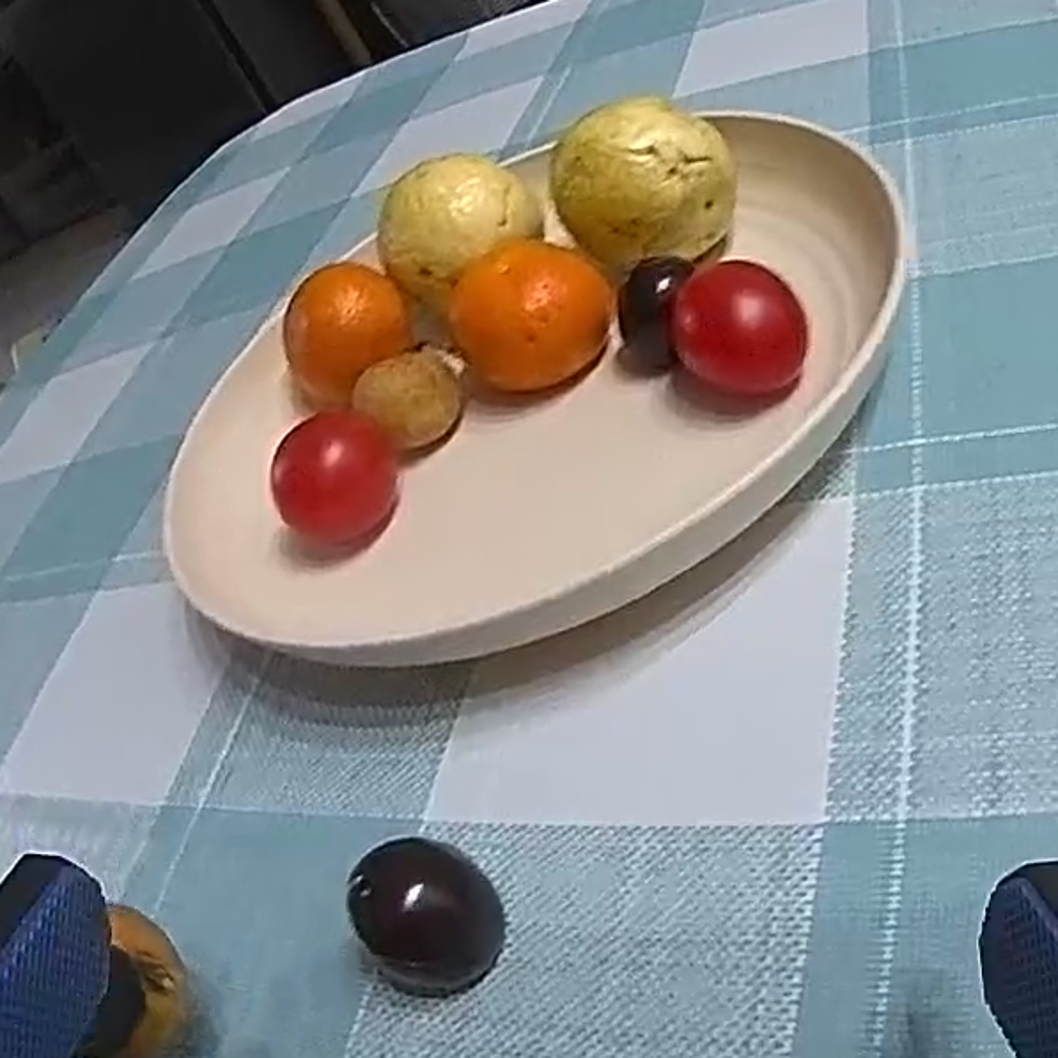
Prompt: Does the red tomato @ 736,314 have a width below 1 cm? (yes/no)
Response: No

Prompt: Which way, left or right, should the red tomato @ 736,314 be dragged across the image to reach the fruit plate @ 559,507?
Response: Left

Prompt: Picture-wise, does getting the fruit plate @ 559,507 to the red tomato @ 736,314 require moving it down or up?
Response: Up

